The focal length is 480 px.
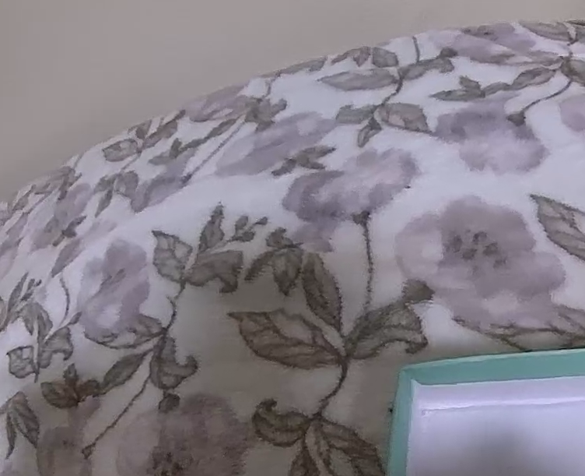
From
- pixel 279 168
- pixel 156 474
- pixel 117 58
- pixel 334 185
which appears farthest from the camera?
pixel 117 58

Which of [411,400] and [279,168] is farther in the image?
[279,168]

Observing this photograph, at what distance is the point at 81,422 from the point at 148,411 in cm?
5.3

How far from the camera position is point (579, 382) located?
0.433 ft

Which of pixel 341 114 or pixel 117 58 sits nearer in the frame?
pixel 341 114

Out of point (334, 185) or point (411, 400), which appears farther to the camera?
point (334, 185)

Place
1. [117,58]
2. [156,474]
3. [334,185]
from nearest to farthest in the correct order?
[156,474] → [334,185] → [117,58]

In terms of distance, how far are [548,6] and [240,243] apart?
0.914ft

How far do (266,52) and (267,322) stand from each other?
242mm

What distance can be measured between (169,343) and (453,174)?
0.166 meters

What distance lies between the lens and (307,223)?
24.5 centimetres

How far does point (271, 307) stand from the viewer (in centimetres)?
22.2

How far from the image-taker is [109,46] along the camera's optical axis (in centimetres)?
38.2

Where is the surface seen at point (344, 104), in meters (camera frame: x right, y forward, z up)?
(0.030, 0.301, 0.087)

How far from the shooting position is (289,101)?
0.329 meters

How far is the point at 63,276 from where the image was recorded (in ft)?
1.057

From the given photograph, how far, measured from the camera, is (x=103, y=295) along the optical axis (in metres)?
0.284

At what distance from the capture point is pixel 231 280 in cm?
24.3

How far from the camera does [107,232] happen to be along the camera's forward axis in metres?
0.328

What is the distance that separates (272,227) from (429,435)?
0.139 metres

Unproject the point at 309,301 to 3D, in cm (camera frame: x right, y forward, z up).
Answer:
(0.8, 21.5, -2.8)

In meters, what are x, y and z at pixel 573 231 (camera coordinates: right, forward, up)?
(0.120, 0.182, 0.007)

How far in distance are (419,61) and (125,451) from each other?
0.294 m
